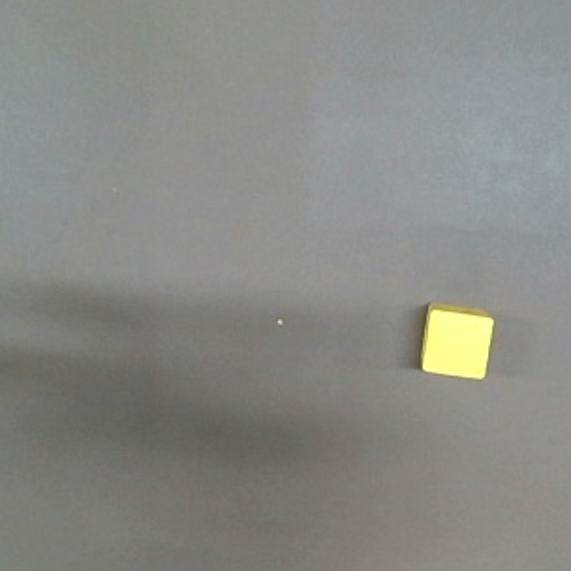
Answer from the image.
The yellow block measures 5.6 centimetres across.
